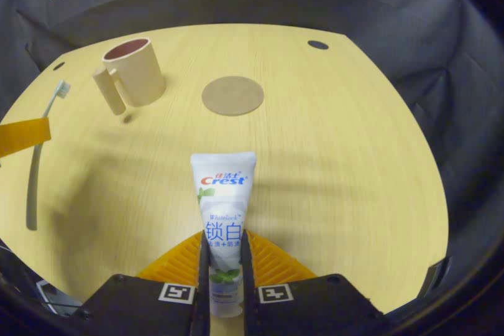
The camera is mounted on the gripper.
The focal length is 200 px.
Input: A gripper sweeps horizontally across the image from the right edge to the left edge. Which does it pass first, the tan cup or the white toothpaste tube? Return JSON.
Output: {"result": "the white toothpaste tube"}
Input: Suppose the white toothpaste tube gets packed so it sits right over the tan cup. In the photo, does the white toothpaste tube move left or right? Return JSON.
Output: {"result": "left"}
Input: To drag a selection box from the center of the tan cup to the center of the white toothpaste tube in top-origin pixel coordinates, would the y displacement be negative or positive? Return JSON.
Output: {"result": "positive"}
